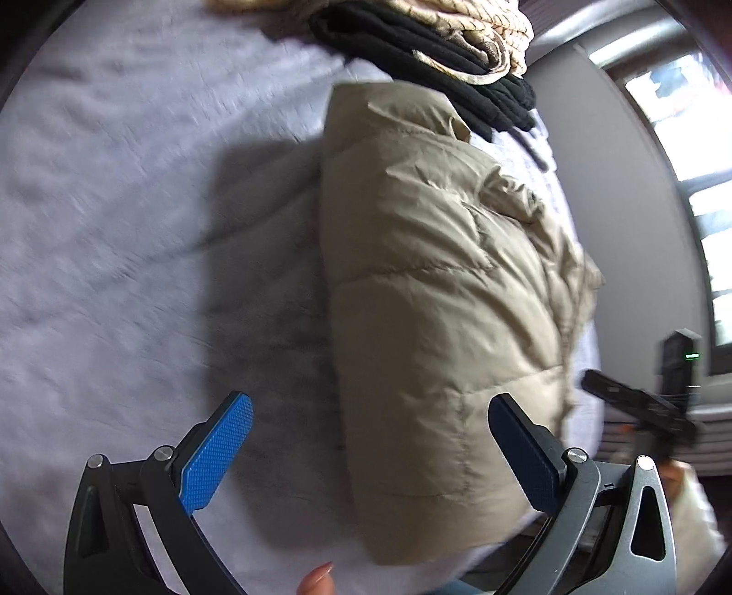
Q: Distance of the point at (x=289, y=241) from the lens? Answer in centimetres. Just the number.
A: 21
Q: Which one is closer to the lens, the point at (x=234, y=468) or the point at (x=418, y=407), in this image?
A: point at (x=418, y=407)
Q: Need the closer of the point at (x=507, y=368) and the point at (x=274, y=94) to the camera.
A: point at (x=507, y=368)
